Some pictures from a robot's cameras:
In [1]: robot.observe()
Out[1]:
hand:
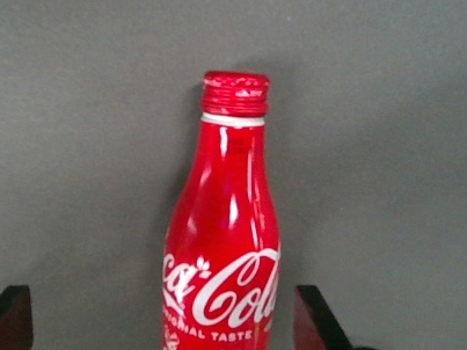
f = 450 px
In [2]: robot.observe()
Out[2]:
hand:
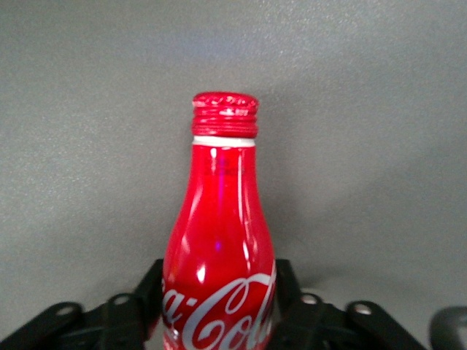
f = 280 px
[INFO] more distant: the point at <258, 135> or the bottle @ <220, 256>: The point at <258, 135>
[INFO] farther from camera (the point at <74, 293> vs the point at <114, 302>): The point at <74, 293>
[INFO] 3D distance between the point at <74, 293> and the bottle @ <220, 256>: 10.8 centimetres
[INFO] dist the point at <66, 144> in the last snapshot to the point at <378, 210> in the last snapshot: 16.8 centimetres
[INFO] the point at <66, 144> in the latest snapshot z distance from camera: 14.5 centimetres
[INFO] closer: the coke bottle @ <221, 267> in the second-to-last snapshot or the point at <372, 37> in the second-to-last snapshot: The coke bottle @ <221, 267> in the second-to-last snapshot
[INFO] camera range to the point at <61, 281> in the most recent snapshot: 15.6 centimetres
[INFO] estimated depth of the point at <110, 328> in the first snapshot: 23.5 centimetres
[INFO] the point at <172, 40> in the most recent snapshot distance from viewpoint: 13.8 centimetres
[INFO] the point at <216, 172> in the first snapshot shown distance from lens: 17.7 centimetres
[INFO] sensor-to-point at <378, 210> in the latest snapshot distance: 15.0 centimetres
